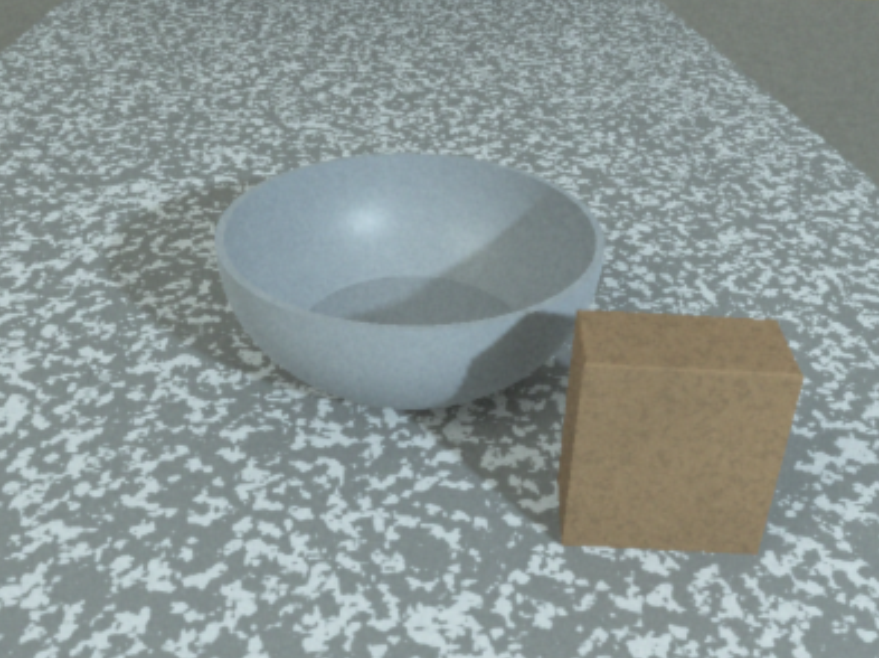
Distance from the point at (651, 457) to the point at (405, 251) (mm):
198 mm
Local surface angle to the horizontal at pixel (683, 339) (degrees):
0 degrees
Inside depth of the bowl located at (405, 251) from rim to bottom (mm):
53 mm
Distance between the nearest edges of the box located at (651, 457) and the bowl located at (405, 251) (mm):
22 mm
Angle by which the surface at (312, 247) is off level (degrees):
57 degrees
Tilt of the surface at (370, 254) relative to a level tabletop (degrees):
48 degrees
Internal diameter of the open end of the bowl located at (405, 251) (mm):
152 mm
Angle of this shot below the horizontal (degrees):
33 degrees
